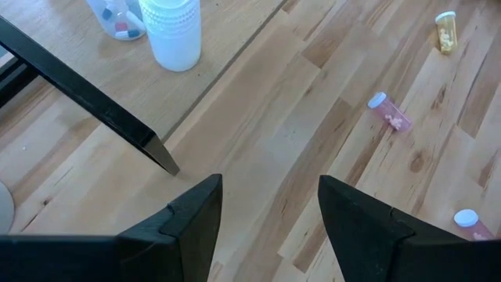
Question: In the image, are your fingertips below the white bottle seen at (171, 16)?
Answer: yes

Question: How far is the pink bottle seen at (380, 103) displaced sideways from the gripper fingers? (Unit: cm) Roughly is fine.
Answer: right by 18 cm

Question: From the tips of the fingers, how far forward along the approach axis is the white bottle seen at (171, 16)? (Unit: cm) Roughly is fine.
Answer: roughly 5 cm

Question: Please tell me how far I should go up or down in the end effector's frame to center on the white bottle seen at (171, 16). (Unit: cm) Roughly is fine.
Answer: up by 7 cm

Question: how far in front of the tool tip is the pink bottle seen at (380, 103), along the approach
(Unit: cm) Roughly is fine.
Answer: roughly 27 cm

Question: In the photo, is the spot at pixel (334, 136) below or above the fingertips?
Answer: above

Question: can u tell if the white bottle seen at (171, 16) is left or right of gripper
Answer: left

